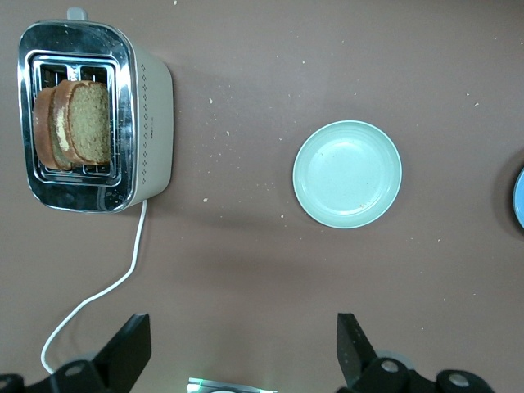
To line up with the bread slice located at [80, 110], the gripper should sidestep left.
To line up with the toaster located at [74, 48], the gripper should sidestep left.
the on-screen vertical direction for getting the bread slice to the toaster is up
